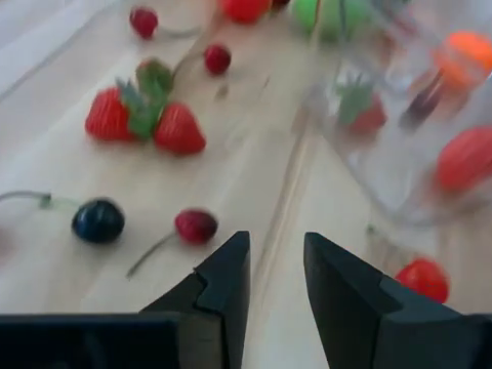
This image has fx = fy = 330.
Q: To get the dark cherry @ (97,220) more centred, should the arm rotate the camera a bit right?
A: No
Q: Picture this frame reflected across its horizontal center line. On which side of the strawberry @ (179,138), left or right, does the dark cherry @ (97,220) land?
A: Left
